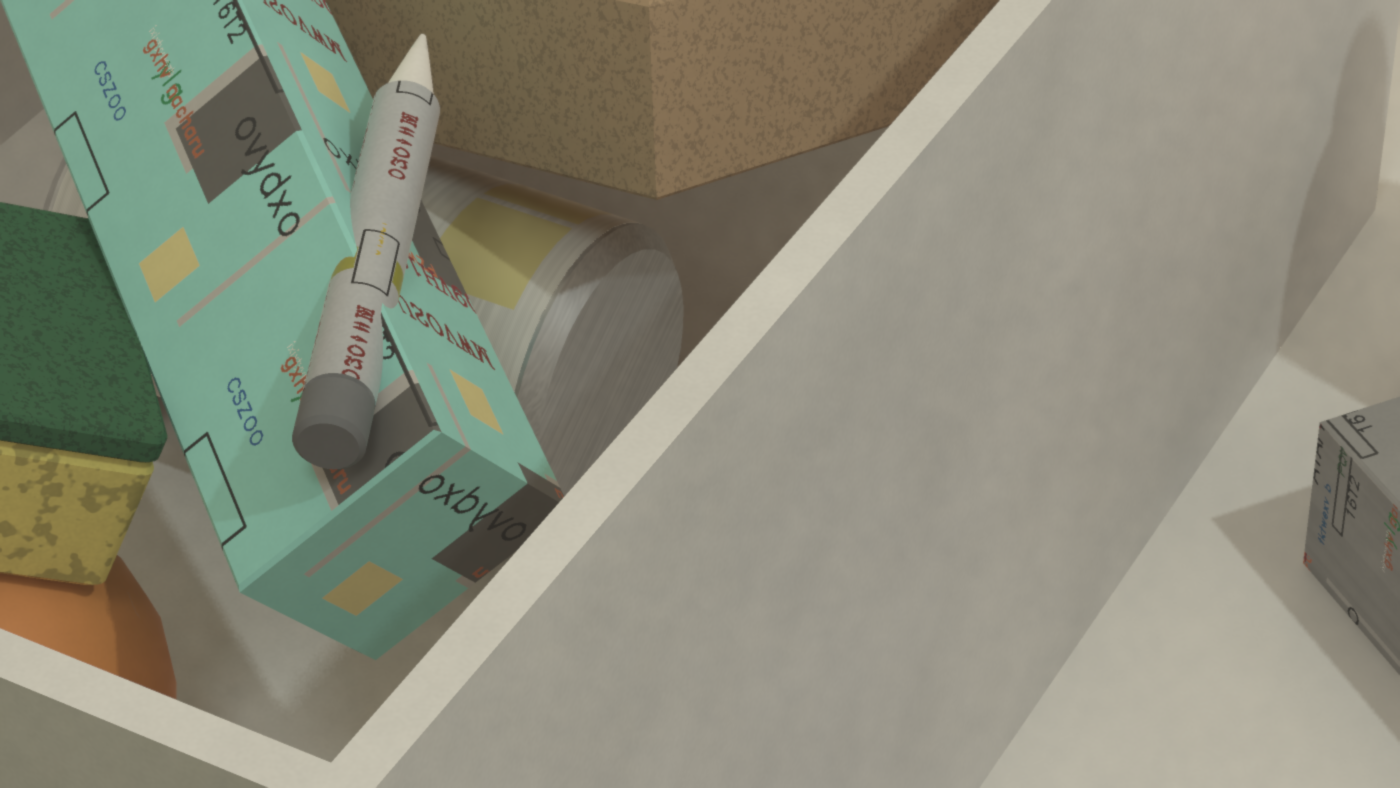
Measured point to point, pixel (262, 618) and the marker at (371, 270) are 5.4 inches apart.
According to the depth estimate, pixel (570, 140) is 26.8 inches from the camera.
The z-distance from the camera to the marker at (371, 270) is 24.0 inches.
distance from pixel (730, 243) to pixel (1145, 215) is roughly 6.4 inches
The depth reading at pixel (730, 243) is 32.2 inches.
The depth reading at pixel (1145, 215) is 26.5 inches.
